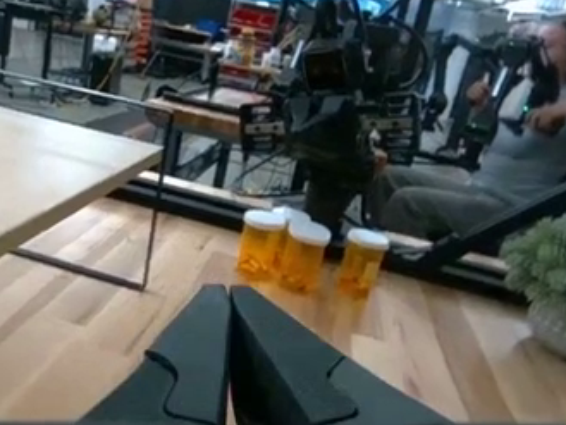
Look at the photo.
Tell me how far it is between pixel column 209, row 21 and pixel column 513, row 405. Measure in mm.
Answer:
4393 mm.
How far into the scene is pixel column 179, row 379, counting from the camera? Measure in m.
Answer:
0.067 m.
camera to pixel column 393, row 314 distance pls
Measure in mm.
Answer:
610 mm.
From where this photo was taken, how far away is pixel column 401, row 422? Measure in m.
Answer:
0.061 m.
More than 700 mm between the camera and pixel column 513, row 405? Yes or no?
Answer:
No.
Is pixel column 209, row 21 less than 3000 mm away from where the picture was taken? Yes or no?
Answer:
No.
